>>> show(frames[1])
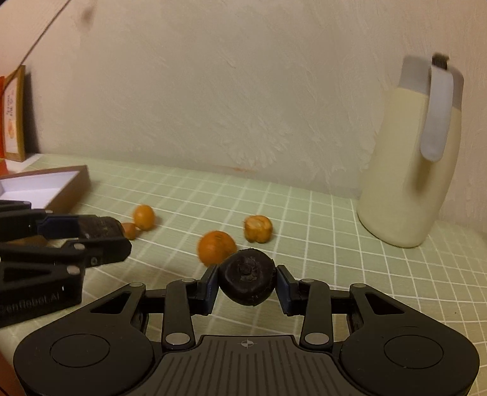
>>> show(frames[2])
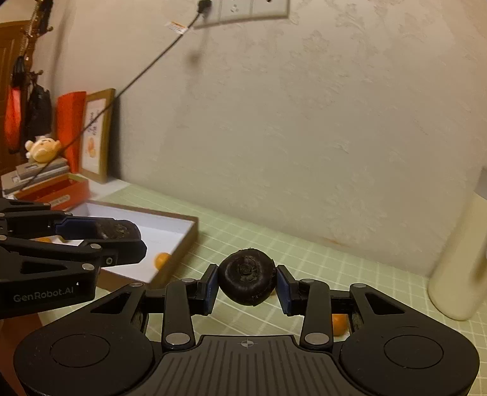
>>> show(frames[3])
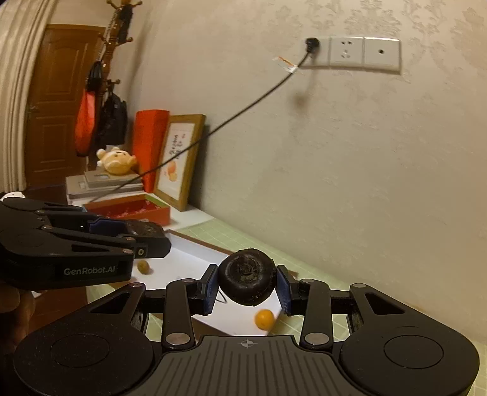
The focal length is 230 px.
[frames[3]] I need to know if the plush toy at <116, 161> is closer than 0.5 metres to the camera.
No
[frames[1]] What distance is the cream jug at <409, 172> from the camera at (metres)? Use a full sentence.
The cream jug at <409, 172> has a depth from the camera of 0.245 metres.
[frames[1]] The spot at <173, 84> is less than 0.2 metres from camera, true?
No
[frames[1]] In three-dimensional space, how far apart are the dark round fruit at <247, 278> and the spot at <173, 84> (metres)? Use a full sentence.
The dark round fruit at <247, 278> and the spot at <173, 84> sit about 0.422 metres from each other.
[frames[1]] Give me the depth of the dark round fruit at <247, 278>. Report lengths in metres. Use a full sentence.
The scene depth at the dark round fruit at <247, 278> is 0.132 metres.
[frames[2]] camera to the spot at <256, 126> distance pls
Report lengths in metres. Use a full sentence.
The estimated depth of the spot at <256, 126> from the camera is 0.521 metres.
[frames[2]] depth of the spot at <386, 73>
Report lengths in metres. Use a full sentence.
The spot at <386, 73> lies at roughly 0.348 metres from the camera.
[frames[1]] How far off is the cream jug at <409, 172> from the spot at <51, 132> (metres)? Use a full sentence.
The straight-line distance between the spot at <51, 132> and the cream jug at <409, 172> is 0.924 metres.
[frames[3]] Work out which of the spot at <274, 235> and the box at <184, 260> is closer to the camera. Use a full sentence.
Between the spot at <274, 235> and the box at <184, 260>, the one closer to the camera is the box at <184, 260>.
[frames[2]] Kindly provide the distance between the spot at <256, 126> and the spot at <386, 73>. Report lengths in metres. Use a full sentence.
The distance from the spot at <256, 126> to the spot at <386, 73> is 0.310 metres.
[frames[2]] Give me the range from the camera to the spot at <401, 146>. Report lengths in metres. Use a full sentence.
Judging by eye, the spot at <401, 146> is 0.377 metres from the camera.
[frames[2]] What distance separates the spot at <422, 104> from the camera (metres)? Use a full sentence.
The spot at <422, 104> appears at a camera distance of 0.330 metres.
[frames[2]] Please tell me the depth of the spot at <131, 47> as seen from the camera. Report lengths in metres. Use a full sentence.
The distance between the lens and the spot at <131, 47> is 0.640 metres.
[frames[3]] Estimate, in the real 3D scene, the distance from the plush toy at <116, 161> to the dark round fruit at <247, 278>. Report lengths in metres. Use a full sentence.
Going straight from the plush toy at <116, 161> to the dark round fruit at <247, 278> covers 1.031 metres.
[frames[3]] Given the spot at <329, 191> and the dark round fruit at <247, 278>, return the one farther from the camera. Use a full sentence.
Ranking the spot at <329, 191> and the dark round fruit at <247, 278> by depth, the farther comes out as the spot at <329, 191>.
